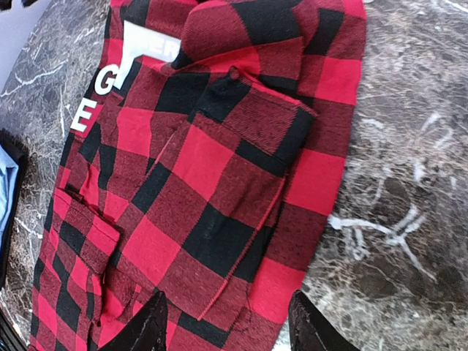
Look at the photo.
Relative to the gripper's fingertips, what are the x, y and z of the red-and-black checked flannel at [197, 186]? Camera axes x right, y up, z forward; units cm.
(-2.0, 4.5, 7.1)
